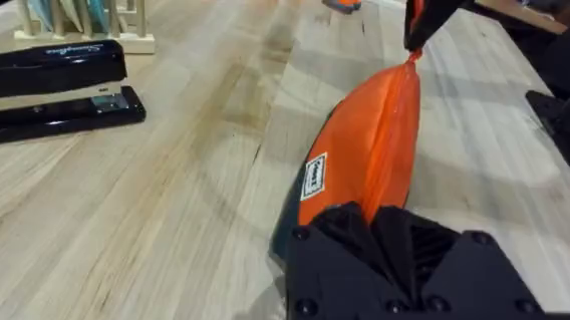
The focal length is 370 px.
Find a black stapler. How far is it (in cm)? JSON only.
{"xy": [38, 91], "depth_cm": 26.4}
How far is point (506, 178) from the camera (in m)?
0.408
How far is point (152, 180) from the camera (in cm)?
28.1
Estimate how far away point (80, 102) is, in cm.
29.9
